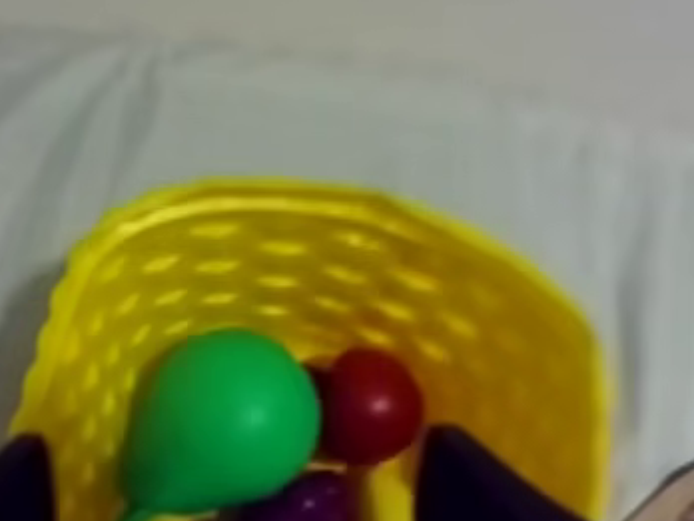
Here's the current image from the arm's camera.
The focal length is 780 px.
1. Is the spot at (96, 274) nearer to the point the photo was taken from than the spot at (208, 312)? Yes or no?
yes
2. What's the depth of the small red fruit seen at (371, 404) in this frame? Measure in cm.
31.5
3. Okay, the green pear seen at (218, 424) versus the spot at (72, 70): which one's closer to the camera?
green pear seen at (218, 424)
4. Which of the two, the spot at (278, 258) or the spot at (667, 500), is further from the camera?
spot at (667, 500)
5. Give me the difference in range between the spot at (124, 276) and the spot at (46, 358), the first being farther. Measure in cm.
4.0
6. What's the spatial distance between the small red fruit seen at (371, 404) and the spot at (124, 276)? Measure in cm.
11.4
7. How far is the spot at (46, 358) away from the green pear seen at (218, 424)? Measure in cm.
7.7
